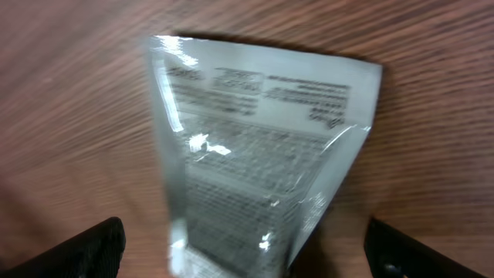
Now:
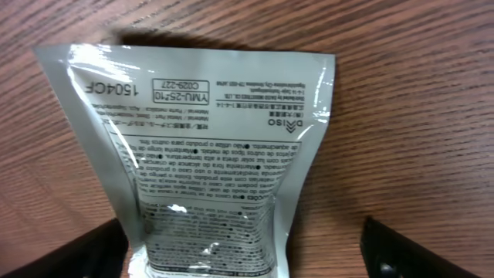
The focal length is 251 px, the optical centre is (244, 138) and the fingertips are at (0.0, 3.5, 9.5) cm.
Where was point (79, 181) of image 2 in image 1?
[140, 171]
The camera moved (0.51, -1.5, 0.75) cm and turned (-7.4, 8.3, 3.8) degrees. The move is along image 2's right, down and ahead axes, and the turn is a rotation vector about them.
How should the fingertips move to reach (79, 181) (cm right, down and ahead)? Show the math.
In image 1: (140, 171)
Lens distortion: small
Corrected for the turn = (140, 171) rotated by (7.4, -8.3, -3.8) degrees = (97, 148)
Disparity in y = 148 - 181 = -33 px
Pixels from centre = 148 - 138 = 10 px
Depth = (focal length * move down - pixels from centre * move ahead) / disparity = (251 * (-1.5) - 10 * 0.75) / (-33) = (-376.5 - 7.5) / (-33) = -384 / (-33) = 11.6 cm
Right of the camera = (x - centre x) * depth / focal length = (79 - 244) * 11.6 / 251 = -7.6 cm
Down from the camera = (y - centre y) * depth / focal length = (181 - 138) * 11.6 / 251 = 2.0 cm
Offset = (right, down, depth) - fingertips = (-7.6, 2.0, 11.6) - (0.0, 3.5, 9.5) = (-7.6, -1.5, 2.1) cm
Between the fingers? no
